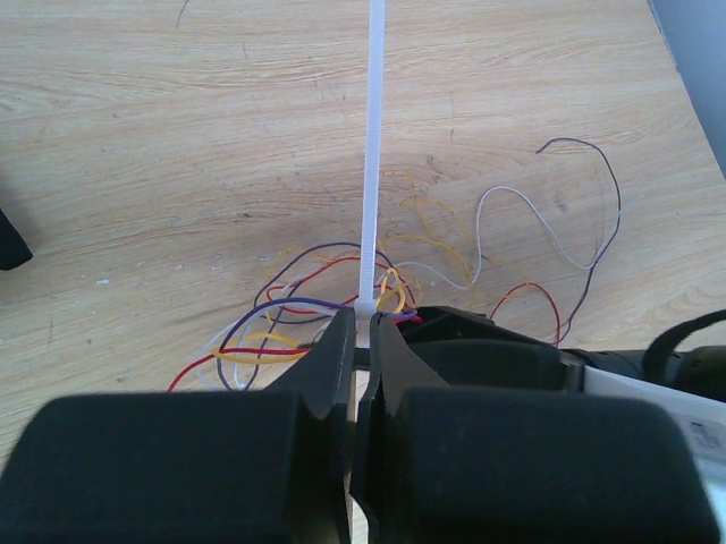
### I want the depth gap: how far behind the point at (70,351) is the point at (258,20)? Roughly is fine.
That's about 10 centimetres.

### Give the 3D distance separating the point at (24,415) and the point at (705,453). Roughly is fine.
~36 centimetres

### What is the distance between the camera and the point at (24,415)? Roughly is fine.
It's 29 centimetres away.

### How far back from the lens is the point at (507,348)? Roughly is fine.
I'd say 17 centimetres.

### For the point at (458,98) and the point at (2,266), how much farther from the camera is the first? Roughly is fine.
18 centimetres more distance.

### how far between the point at (258,20) and the point at (2,266)
Roughly is fine.
About 29 centimetres apart.

### How much distance separates the camera from the point at (705,453)? Roughly is fine.
I'd say 13 centimetres.

